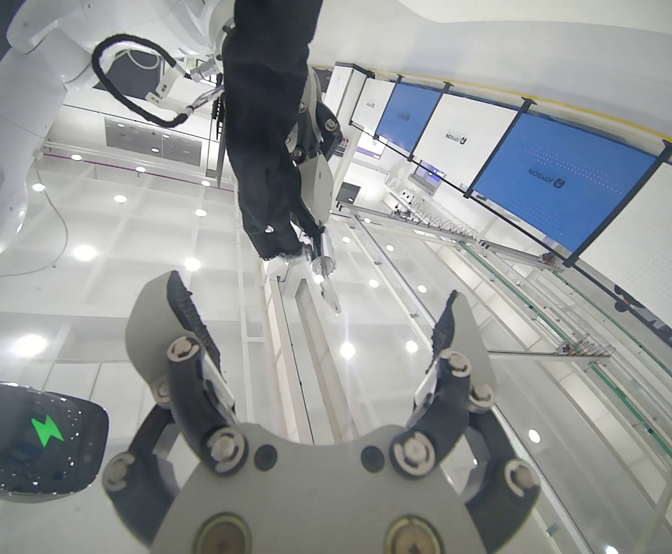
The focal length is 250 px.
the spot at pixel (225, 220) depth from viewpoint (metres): 6.8
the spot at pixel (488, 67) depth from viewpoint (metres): 2.2
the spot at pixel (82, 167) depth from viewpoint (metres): 5.7
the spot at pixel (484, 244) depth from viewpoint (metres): 6.5
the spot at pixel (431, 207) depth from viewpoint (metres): 6.6
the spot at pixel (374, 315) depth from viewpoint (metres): 5.4
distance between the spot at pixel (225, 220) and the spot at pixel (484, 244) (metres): 7.0
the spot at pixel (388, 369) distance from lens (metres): 4.6
